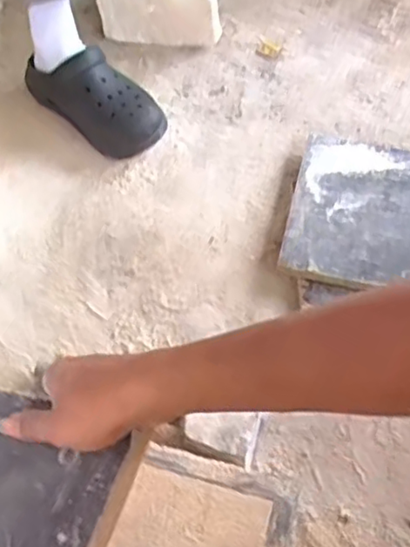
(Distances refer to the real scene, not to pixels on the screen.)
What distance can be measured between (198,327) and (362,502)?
10.62 inches

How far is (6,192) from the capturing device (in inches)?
35.20

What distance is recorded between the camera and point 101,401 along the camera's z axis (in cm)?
41.6

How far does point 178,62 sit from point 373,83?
0.32m

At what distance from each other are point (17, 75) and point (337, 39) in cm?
52.8

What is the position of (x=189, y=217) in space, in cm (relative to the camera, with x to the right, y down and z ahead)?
(-2.1, -7.5, 87.0)

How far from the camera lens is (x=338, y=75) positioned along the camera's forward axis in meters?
1.03

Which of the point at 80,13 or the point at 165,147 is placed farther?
the point at 80,13

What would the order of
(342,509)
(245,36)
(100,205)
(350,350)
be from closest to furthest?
(350,350), (342,509), (100,205), (245,36)

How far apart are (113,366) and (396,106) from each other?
2.457 ft

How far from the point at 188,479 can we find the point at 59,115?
609mm

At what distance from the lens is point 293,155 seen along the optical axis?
93.9 centimetres

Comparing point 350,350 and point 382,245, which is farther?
point 382,245

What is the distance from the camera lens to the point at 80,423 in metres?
0.42

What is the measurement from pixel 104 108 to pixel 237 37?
11.97 inches

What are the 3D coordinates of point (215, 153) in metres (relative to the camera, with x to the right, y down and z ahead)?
(0.015, -0.174, 0.943)

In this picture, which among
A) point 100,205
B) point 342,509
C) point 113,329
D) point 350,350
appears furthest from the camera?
point 100,205

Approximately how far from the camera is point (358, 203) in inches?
33.30

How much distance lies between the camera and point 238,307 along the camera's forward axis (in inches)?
31.23

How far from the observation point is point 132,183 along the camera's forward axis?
901 mm

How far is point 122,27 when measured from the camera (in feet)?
3.46

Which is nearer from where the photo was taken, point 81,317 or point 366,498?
point 366,498

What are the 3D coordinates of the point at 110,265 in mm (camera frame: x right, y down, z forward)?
(-122, -11, 840)
